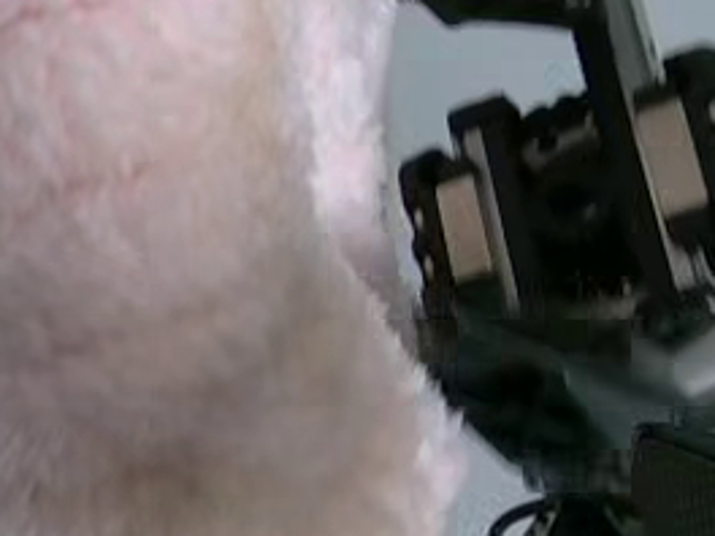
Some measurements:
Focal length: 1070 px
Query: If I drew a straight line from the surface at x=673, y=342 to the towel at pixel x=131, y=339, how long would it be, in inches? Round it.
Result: Around 5 inches
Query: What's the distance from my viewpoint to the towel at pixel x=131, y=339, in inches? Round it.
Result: Around 4 inches
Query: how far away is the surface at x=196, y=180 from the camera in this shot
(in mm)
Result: Around 92 millimeters
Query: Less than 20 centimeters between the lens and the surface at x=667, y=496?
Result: Yes
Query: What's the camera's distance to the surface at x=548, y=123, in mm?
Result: Around 206 millimeters
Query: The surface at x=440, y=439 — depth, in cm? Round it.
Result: Around 11 centimeters
